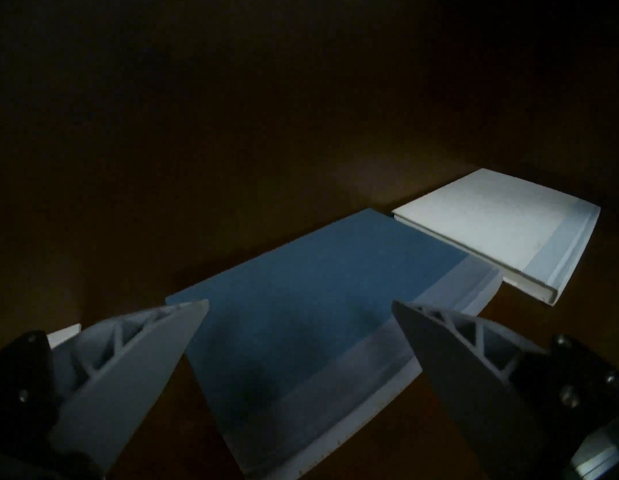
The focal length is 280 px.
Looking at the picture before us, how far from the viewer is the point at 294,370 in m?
0.16

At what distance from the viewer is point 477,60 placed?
1.117 feet

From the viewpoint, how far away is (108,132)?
6.57 inches

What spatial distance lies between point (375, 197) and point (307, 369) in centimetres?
23.4

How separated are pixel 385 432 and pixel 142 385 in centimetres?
15.1

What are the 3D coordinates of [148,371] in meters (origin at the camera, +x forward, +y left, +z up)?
(0.072, 0.045, -0.037)

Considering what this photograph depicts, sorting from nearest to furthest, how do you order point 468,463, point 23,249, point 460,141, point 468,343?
point 468,343 < point 468,463 < point 23,249 < point 460,141

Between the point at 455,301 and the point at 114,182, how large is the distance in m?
0.27

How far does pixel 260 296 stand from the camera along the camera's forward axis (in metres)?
0.22

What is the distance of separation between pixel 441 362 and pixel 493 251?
235 millimetres

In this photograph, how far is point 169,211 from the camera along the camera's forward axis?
0.21m

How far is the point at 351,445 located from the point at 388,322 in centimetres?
8.1

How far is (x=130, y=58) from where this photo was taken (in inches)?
6.06

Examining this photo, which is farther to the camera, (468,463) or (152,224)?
(152,224)

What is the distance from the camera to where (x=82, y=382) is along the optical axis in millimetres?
57

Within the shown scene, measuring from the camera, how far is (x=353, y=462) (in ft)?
0.48

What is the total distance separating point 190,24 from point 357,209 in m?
0.24

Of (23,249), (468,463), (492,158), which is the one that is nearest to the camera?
(468,463)

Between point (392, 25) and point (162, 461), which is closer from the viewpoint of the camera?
point (162, 461)

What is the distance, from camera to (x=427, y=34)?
0.906ft

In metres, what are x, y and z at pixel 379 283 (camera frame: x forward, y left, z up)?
(0.227, -0.058, -0.035)

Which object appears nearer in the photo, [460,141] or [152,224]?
[152,224]

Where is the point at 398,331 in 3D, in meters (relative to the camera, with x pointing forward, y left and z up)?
(0.188, -0.061, -0.062)
